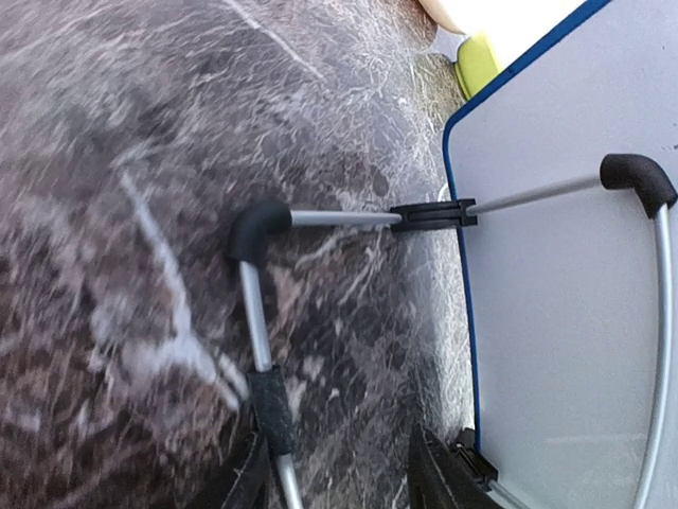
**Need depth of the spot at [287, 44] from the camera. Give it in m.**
0.136 m

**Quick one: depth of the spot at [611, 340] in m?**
0.095 m

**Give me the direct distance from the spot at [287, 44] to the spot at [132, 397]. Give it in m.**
0.141 m

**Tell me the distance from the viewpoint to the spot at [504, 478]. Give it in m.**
0.146 m

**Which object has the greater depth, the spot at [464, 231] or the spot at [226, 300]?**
The spot at [464, 231]

